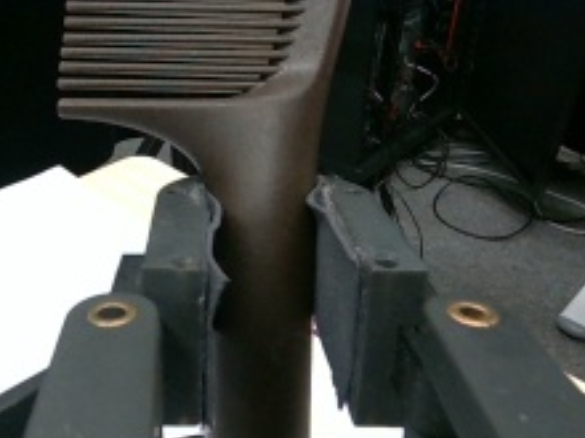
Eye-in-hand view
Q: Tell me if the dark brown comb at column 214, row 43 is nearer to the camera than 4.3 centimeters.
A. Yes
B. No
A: B
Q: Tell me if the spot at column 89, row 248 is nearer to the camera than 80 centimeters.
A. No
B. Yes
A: B
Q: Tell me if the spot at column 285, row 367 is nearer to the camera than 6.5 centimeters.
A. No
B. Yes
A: A
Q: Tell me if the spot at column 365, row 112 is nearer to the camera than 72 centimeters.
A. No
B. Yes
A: A
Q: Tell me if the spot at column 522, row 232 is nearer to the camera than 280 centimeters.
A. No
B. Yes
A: B
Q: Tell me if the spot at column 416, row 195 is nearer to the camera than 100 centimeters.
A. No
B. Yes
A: A
